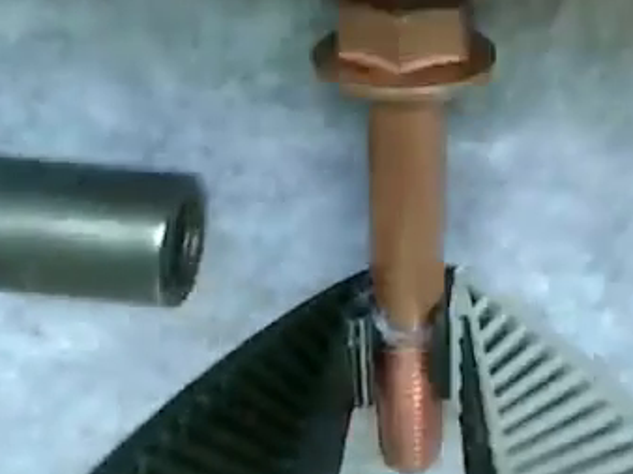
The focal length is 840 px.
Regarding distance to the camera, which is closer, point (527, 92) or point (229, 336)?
point (527, 92)

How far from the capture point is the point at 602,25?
3.70 inches

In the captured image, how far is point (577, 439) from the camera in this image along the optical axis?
9.1 centimetres

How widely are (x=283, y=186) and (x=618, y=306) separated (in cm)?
4.9

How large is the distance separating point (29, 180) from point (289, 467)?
0.157ft

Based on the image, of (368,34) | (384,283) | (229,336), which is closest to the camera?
(368,34)

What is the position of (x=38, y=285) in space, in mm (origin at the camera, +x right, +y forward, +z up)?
(-34, 112, -6)

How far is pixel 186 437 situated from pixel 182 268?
0.026 m

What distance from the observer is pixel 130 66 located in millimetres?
108

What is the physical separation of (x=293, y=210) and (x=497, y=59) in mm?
35

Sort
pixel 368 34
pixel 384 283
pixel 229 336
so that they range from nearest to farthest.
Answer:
1. pixel 368 34
2. pixel 384 283
3. pixel 229 336

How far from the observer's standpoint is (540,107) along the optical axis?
10.1 cm

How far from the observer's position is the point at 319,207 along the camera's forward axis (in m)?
0.115

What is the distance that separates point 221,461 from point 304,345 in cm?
2.2

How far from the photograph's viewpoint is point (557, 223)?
110mm

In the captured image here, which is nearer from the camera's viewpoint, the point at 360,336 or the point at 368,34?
the point at 368,34

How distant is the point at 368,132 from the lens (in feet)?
0.329

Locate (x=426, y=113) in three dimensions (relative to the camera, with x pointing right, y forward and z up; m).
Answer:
(0.012, 0.095, 0.014)

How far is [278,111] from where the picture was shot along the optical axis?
10.8cm

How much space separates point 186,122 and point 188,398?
35 mm

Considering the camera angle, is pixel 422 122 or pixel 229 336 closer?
pixel 422 122

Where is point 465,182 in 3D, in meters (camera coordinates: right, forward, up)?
(0.019, 0.109, 0.007)

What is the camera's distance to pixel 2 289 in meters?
0.114
